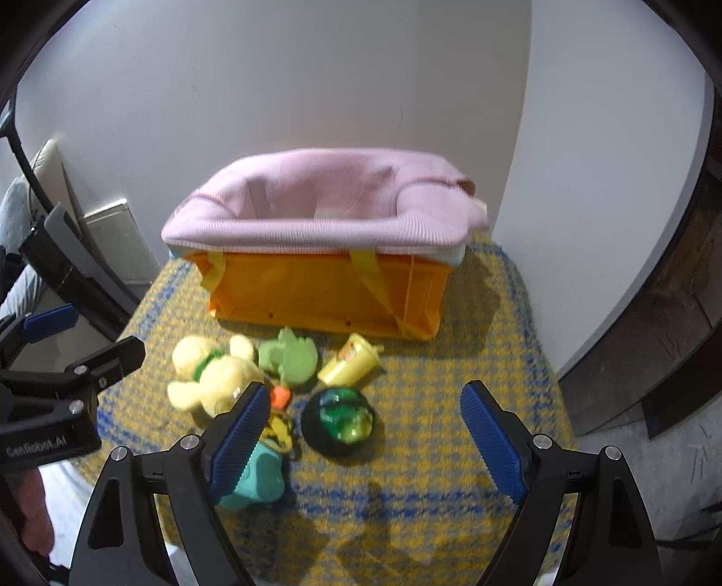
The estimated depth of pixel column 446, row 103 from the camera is 33.9 cm.
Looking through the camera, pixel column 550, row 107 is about 24.7 cm away.
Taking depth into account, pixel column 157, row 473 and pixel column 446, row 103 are 50.6 cm apart.
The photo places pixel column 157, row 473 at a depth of 5.2 cm.
